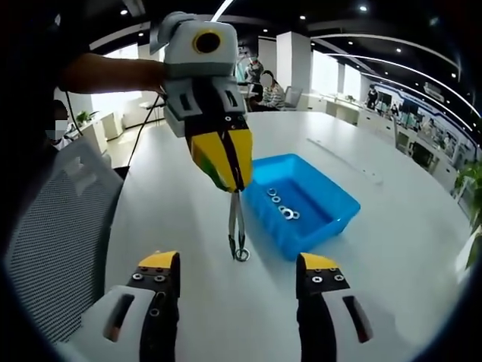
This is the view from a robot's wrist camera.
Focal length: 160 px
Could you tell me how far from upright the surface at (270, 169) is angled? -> 6°.
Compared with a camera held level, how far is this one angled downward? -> 35°.
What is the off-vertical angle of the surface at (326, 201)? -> 10°.
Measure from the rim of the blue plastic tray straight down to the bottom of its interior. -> 5 cm.
